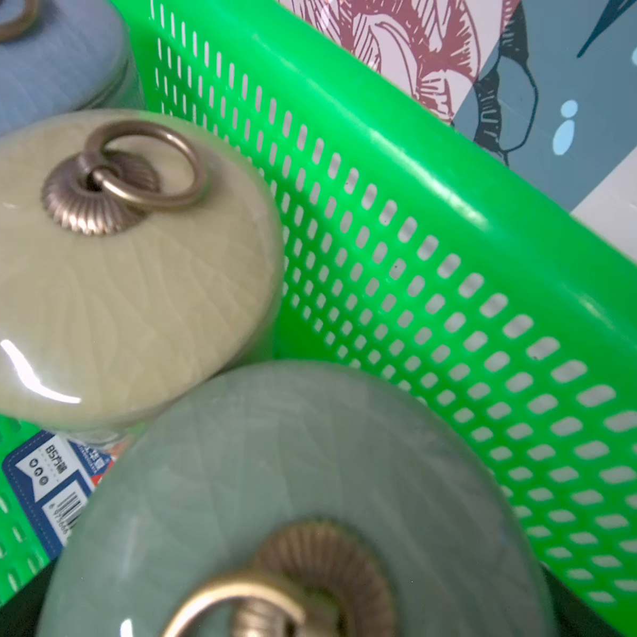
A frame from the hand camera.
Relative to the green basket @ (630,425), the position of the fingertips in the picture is lower.
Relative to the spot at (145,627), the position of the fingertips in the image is higher.
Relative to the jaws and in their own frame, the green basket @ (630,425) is 7.8 cm to the right, 2.9 cm up and 0.1 cm forward.
